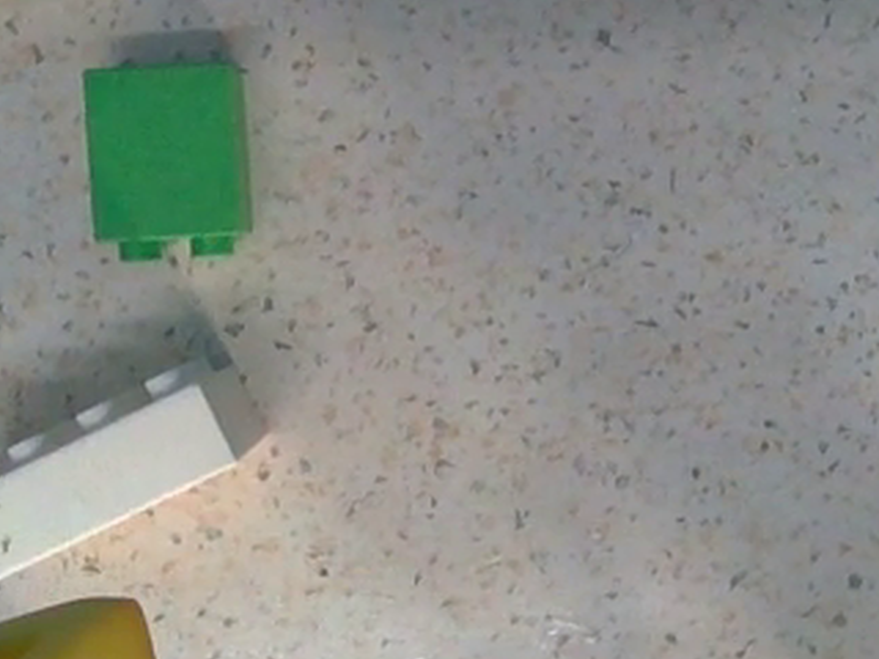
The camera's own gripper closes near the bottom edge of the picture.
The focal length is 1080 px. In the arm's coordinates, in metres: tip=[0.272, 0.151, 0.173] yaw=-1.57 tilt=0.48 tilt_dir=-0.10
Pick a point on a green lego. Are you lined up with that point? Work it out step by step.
Green lego: at (166, 127)
Going straight down, the gripper lands at: (527, 416)
Gap right in the picture ≈ -0.079 m
Gap up in the picture ≈ 0.067 m
Picture right, in the arm's axes = (cos(yaw), sin(yaw)) = (cos(-1.57), sin(-1.57)) = (0.001, -1.000)
Picture up, in the arm's axes = (-sin(yaw), cos(yaw)) = (1.000, 0.001)
Move = gap right × picture right + gap up × picture up = -0.079 × (0.001, -1.000) + 0.067 × (1.000, 0.001) = (0.067, 0.079) m
Target = tip + move = (0.272, 0.151) + (0.067, 0.079) = (0.339, 0.230) m
Length of the move = √(0.067² + 0.079²) = 0.104 m
Lined up (within 0.02 m)? 0.104 ≥ 0.02, so no
